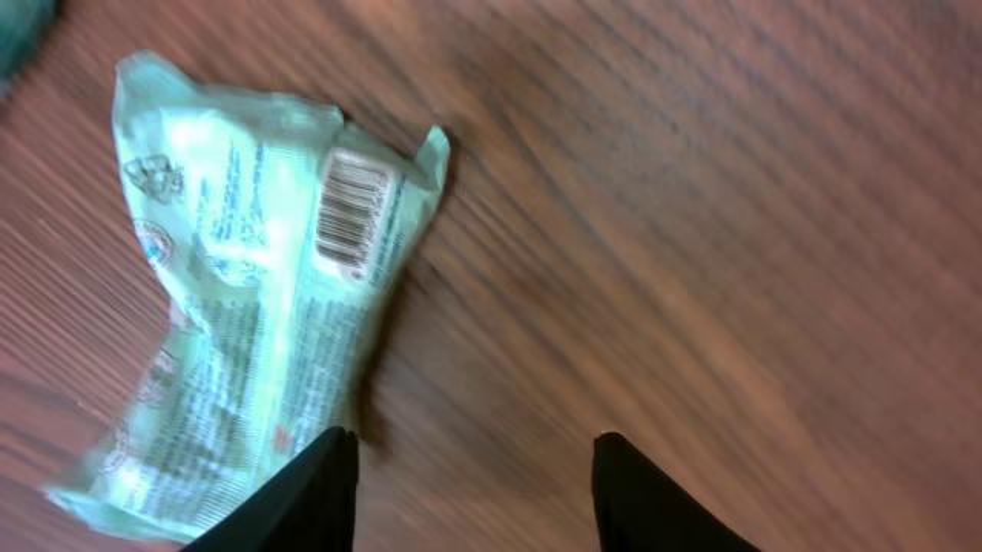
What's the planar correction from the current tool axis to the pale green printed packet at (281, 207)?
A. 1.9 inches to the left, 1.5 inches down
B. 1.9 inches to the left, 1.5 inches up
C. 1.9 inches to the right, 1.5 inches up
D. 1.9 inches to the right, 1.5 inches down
B
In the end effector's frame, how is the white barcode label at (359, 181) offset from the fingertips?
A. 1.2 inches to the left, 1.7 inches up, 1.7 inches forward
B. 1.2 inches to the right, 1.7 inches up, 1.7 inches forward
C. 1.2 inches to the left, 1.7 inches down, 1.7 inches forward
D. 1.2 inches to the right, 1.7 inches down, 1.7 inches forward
A
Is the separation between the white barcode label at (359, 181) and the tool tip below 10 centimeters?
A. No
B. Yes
B
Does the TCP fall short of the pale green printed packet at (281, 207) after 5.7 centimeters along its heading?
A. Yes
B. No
B
